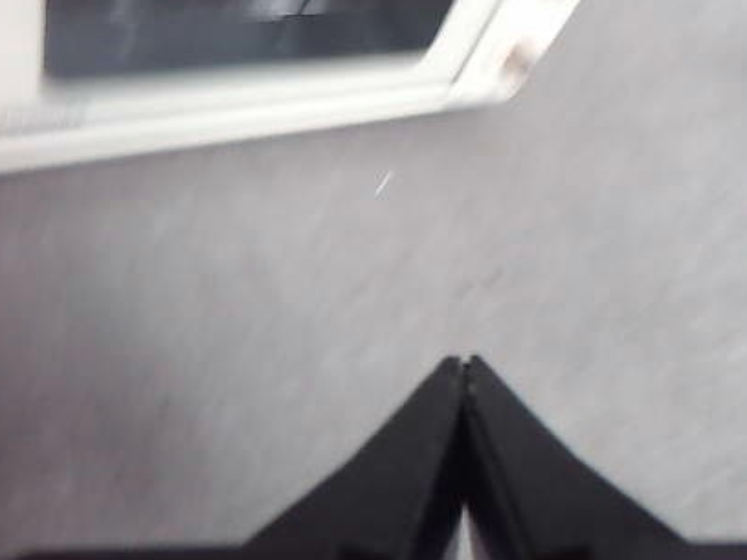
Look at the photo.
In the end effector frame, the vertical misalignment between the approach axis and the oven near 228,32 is 9 mm up.
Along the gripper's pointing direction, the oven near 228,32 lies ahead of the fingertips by 332 mm.
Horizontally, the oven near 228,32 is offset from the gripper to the left.
